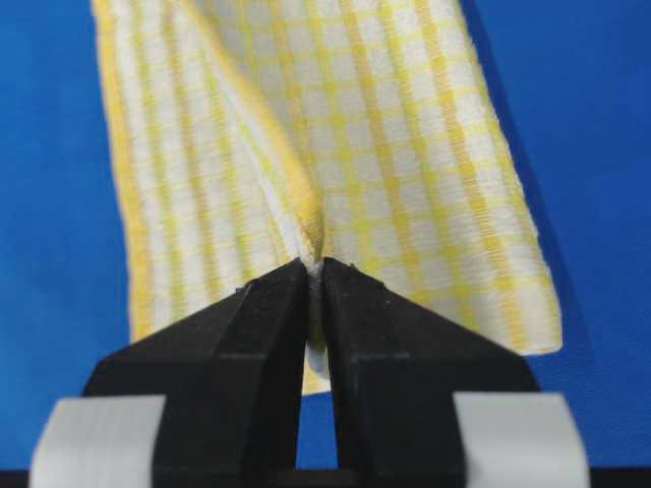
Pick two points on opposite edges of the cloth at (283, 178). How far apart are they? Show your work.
Actual size: about 13.9 cm
Edges: (118, 192), (512, 161)
Size in pixels = sqrt((512 - 118)^2 + (192 - 161)^2) = 395 px
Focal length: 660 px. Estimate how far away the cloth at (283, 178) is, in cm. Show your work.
Depth = focal length * actual size / size in pixels = 660 * 13.9 / 395 = 23.2 cm
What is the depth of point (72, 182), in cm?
25.0
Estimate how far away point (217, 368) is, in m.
0.081
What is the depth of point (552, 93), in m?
0.229
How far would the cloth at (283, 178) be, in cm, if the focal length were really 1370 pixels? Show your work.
Depth = focal length * actual size / size in pixels = 1370 * 13.9 / 395 = 48.2 cm
